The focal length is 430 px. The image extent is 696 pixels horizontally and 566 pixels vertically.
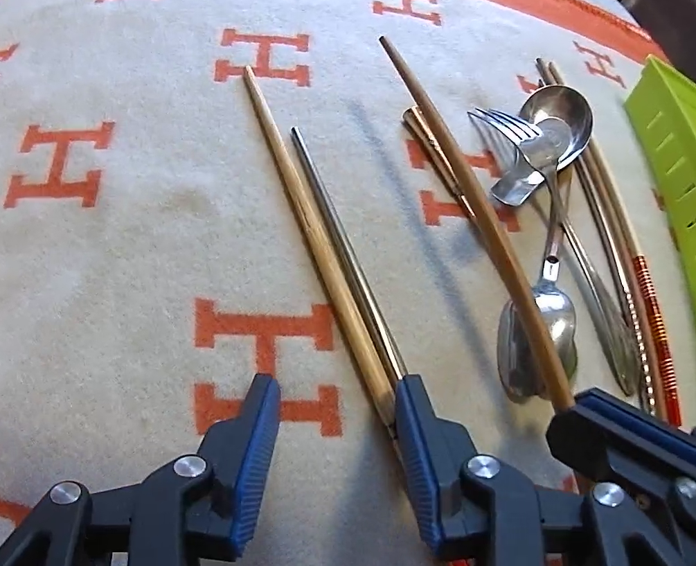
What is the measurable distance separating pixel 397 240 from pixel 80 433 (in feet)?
0.43

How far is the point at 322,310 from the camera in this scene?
0.14 metres

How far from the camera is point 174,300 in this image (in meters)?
0.13

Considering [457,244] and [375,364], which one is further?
[457,244]

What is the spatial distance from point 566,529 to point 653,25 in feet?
3.32

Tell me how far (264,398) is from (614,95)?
12.64 inches

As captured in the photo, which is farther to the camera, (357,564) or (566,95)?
(566,95)

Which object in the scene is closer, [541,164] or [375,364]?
[375,364]

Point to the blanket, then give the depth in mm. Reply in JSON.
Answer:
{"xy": [87, 279], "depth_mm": 129}

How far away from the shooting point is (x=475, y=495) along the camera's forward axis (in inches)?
2.92

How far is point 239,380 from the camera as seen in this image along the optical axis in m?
0.13

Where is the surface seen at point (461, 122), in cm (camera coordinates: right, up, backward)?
(5.7, 7.9, -19.6)

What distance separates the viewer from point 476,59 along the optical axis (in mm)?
224

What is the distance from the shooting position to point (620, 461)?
0.09 meters

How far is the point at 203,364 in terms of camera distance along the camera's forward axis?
0.13 m

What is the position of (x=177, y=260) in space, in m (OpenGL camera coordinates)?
(-0.059, 0.008, -0.139)

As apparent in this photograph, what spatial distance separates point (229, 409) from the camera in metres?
0.12

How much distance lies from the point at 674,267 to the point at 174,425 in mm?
264
